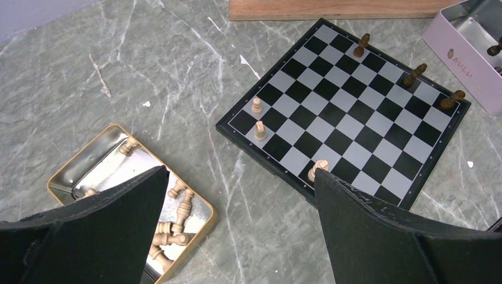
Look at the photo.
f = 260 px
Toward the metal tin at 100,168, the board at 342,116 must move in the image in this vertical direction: down.
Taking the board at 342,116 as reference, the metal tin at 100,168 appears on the left side in the photo.
